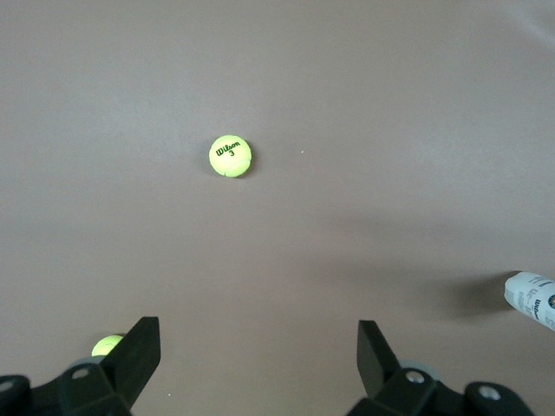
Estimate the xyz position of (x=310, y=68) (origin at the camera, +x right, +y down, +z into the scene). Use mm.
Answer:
(52, -246, 573)

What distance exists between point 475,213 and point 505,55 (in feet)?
0.903

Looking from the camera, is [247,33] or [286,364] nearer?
[247,33]

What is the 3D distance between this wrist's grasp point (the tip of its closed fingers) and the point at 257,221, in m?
0.445

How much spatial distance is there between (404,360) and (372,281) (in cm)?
17.2

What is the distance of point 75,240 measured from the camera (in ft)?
1.999

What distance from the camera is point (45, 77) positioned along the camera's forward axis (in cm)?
57.4

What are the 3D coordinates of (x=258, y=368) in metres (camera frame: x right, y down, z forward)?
(-0.041, 0.301, 0.641)

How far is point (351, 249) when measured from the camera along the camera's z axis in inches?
24.14

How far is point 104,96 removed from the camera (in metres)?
0.578

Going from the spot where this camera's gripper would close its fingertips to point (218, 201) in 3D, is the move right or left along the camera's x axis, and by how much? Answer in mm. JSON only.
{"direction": "left", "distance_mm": 101}

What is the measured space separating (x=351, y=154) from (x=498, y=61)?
29.6 centimetres

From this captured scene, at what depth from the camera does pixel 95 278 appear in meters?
0.618

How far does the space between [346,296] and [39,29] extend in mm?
709

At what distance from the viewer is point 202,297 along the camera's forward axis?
62.3 centimetres

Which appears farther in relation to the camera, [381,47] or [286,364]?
[286,364]

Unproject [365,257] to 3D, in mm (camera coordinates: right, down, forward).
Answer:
(156, 84, 615)

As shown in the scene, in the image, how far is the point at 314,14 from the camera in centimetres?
56.3

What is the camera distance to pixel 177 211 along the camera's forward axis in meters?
0.604

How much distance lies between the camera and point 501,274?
62.1 cm

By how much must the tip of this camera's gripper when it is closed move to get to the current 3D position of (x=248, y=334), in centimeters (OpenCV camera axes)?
(-5.0, 16.9, 46.8)

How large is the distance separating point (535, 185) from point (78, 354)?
906mm

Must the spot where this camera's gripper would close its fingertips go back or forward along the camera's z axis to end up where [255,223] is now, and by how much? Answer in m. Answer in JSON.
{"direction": "forward", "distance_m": 0.442}

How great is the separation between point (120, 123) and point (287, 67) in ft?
1.002
